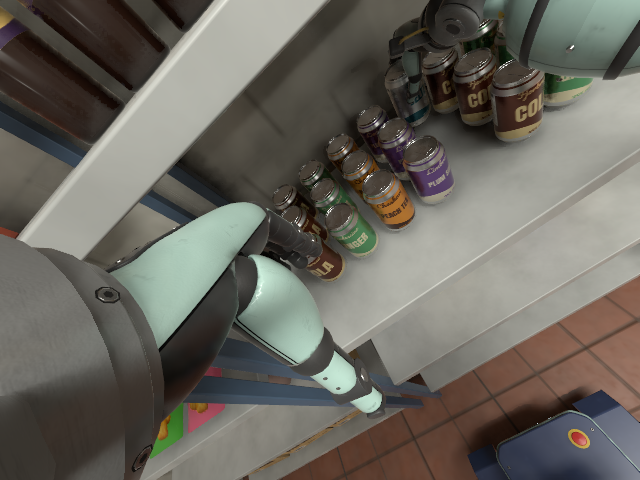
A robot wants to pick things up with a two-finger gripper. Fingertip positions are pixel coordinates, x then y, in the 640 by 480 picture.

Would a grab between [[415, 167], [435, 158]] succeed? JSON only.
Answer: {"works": false, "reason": "too_narrow"}

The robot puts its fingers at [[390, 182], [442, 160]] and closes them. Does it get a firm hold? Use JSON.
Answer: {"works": false, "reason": "blocked"}

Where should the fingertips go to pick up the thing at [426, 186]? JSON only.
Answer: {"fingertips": [[400, 174], [452, 150]]}

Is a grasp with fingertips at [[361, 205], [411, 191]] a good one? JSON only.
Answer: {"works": true}

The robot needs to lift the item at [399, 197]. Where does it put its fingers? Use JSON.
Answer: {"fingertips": [[363, 208], [406, 179]]}

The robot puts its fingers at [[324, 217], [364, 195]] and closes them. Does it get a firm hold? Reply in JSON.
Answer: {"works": false, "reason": "slips"}

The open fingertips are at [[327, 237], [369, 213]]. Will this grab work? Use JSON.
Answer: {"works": true}

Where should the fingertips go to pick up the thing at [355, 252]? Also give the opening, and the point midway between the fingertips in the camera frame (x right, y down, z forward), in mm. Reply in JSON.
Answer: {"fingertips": [[330, 242], [364, 208]], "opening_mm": 86, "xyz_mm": [49, -26, 461]}

